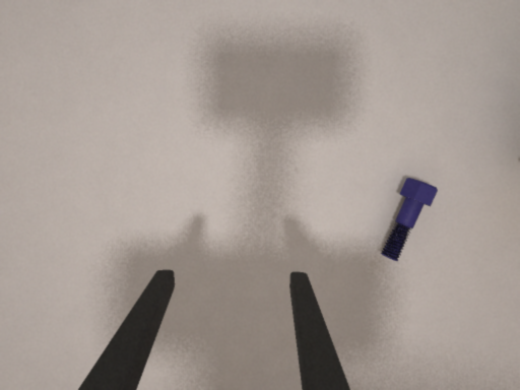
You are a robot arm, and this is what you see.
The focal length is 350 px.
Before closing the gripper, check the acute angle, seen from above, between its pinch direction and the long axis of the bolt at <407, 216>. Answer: 69 deg
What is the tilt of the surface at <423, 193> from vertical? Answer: 88 deg
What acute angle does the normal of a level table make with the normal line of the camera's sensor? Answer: 7 deg
